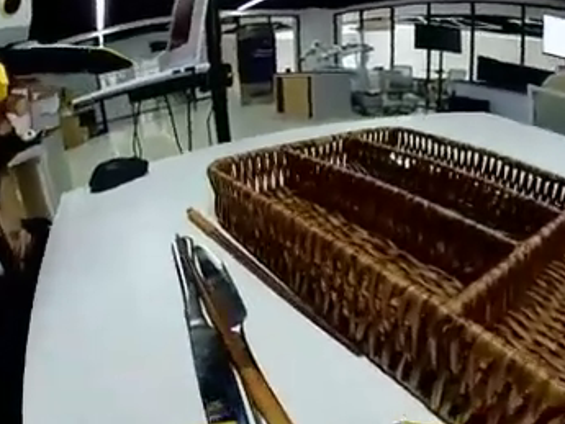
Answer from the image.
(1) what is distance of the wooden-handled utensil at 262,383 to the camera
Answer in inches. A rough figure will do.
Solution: 6 in, roughly.
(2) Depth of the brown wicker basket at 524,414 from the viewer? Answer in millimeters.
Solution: Looks like 81 mm.
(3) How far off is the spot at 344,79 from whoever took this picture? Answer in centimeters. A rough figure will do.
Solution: Roughly 508 cm.
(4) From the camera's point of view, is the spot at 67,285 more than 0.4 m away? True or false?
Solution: False.
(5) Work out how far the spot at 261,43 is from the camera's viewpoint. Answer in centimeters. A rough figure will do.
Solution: Its depth is about 590 cm.
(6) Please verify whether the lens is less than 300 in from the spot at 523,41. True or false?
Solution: True.
